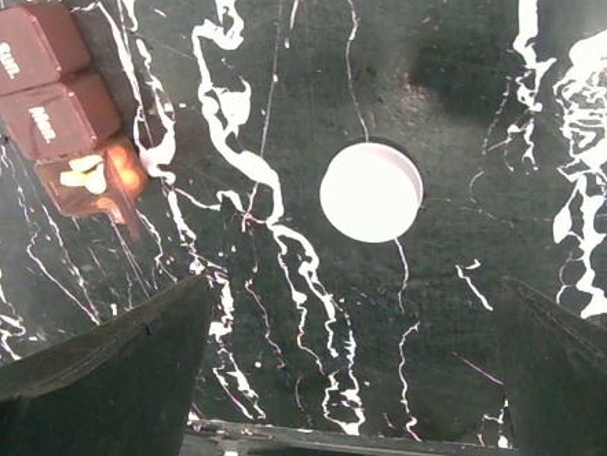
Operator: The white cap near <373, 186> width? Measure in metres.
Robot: Around 0.038 m across.
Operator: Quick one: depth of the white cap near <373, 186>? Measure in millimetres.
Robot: I'd say 208 mm.
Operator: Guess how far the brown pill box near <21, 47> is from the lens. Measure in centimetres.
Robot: I'd estimate 19.8 cm.
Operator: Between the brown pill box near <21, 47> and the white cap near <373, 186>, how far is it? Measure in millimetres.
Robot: Somewhere around 141 mm.
